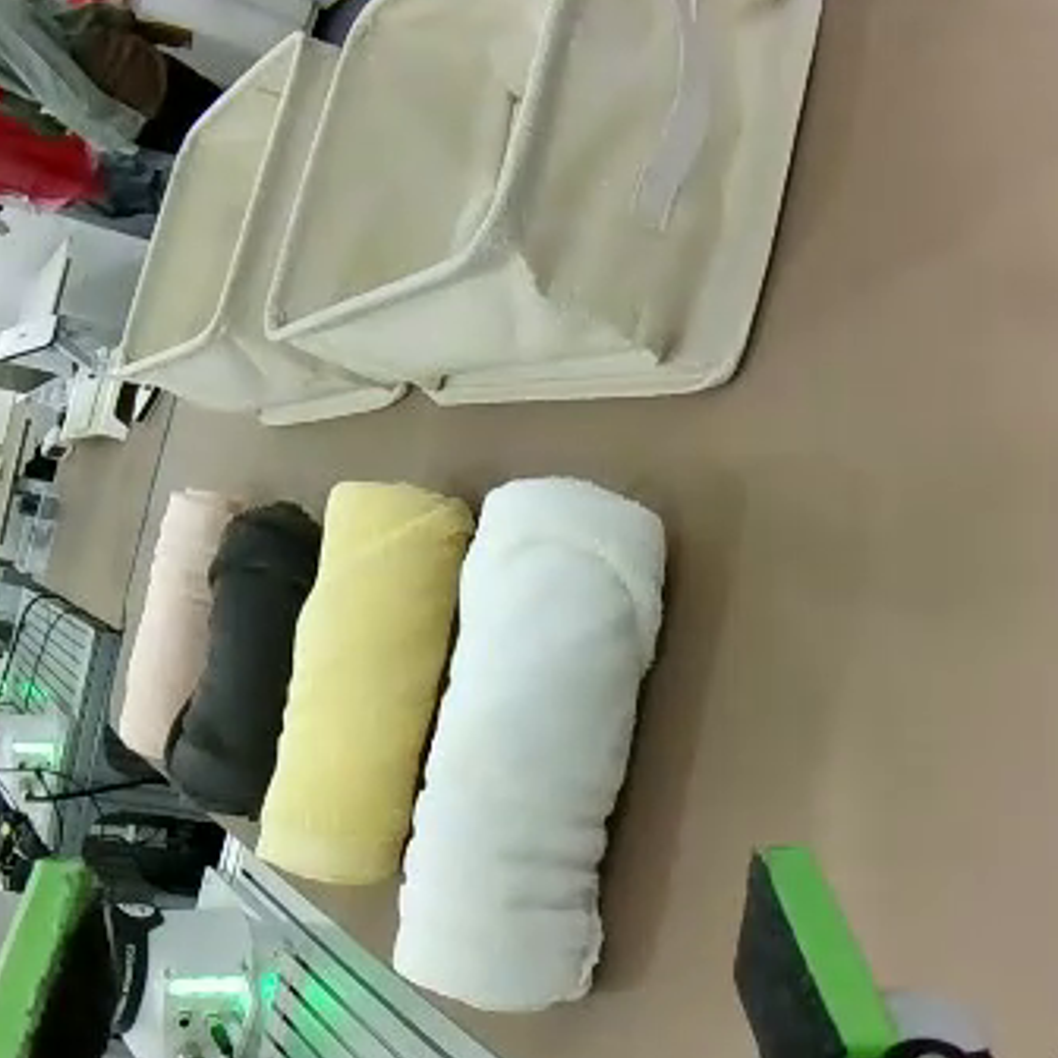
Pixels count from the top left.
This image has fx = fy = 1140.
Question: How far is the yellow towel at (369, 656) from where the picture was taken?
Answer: 57.6 cm

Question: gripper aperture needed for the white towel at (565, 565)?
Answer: 7.5 cm

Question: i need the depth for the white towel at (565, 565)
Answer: 42.7 cm

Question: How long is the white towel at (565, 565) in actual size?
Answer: 20.4 cm

